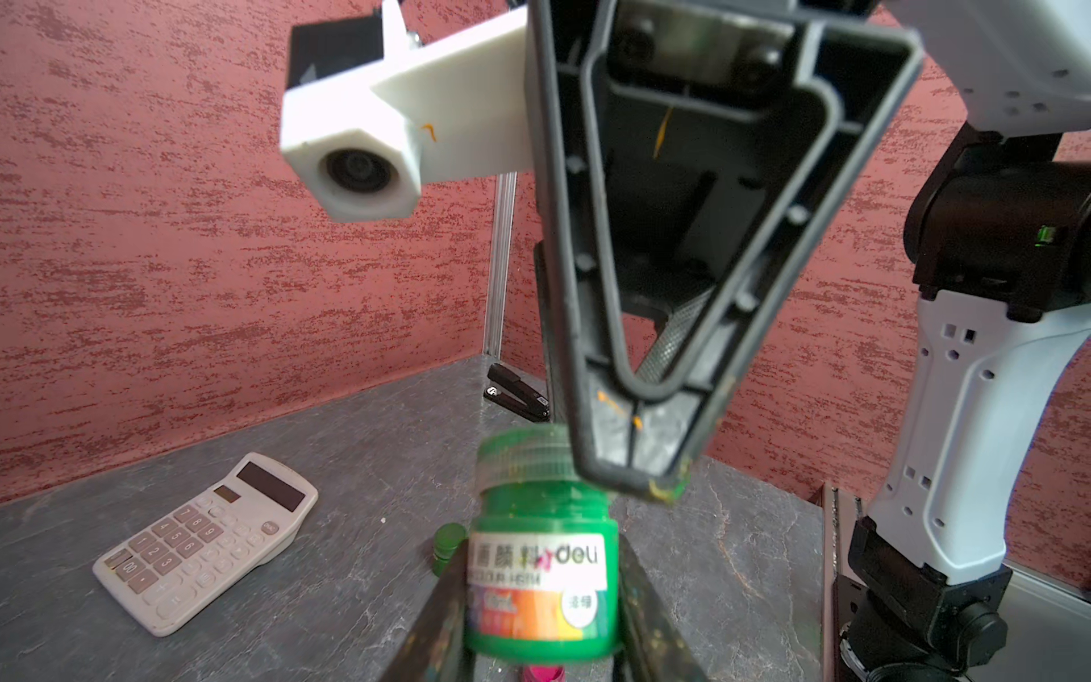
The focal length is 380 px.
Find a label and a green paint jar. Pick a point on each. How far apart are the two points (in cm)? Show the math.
Label: pixel (536, 578), depth ~ 6.7 cm
Green paint jar: pixel (543, 531), depth ~ 7.0 cm
Difference across the image ~ 0.7 cm
Depth difference = 7.0 - 6.7 = 0.3 cm
Total distance = sqrt(difference across the image**2 + depth difference**2) = sqrt(0.7**2 + 0.3**2) = 0.8 cm
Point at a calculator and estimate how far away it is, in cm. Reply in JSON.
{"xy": [187, 557], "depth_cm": 34.8}
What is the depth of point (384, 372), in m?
0.761
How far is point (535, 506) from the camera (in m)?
0.073
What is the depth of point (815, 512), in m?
0.561
